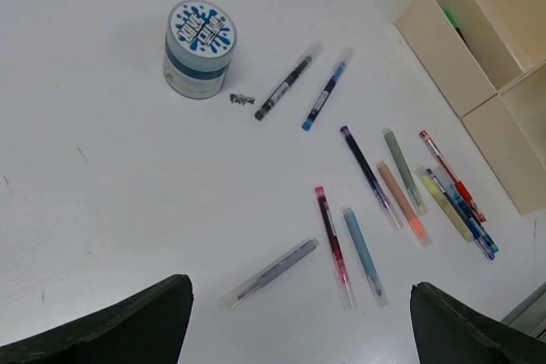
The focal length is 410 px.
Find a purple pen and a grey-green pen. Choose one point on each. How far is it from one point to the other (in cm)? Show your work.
Purple pen: at (363, 165), depth ≈ 48.8 cm
Grey-green pen: at (403, 171), depth ≈ 51.1 cm
Offset across the image ≈ 5.3 cm
Depth offset = 51.1 − 48.8 = 2.3 cm
Distance = √(offset across the image² + depth offset²) = √(5.3² + 2.3²) = 5.8 cm
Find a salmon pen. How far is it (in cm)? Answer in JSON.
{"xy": [401, 204], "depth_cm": 49.9}
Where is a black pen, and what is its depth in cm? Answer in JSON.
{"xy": [284, 87], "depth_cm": 46.7}
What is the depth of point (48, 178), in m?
0.359
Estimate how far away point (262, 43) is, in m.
0.476
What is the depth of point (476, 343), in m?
0.088
